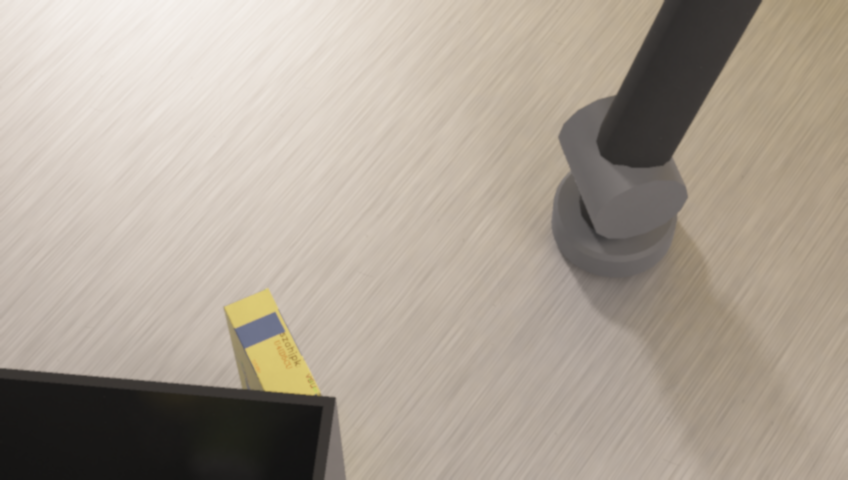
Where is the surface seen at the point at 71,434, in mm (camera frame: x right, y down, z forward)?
(-266, 147, 1259)

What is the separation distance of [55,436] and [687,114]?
1.806 feet

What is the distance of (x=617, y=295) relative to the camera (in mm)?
1467

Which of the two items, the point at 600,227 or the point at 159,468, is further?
the point at 600,227

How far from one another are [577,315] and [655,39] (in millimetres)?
286

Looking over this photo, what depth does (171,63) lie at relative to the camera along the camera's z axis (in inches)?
63.14

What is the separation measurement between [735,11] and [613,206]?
224mm

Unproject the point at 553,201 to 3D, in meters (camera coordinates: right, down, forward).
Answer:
(0.115, -0.034, 1.481)

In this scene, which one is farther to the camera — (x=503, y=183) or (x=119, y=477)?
(x=503, y=183)

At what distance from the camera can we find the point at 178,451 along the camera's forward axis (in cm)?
126.6

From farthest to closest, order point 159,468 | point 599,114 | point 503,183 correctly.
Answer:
point 503,183 → point 599,114 → point 159,468

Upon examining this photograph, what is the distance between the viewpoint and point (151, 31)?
162.4 cm

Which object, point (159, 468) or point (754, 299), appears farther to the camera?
point (754, 299)

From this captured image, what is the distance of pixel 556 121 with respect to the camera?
156.4 centimetres

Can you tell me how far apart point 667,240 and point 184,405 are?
0.482m

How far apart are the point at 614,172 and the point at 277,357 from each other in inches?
12.97

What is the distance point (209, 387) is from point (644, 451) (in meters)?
0.402

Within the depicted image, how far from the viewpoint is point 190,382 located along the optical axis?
1.427m

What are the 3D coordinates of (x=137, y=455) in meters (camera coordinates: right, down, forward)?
(-0.220, 0.166, 1.281)

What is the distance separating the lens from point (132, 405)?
3.946 feet

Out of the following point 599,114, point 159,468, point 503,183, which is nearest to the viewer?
point 159,468

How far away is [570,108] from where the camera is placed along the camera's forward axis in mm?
1572

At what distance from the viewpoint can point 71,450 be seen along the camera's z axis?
1.286 m
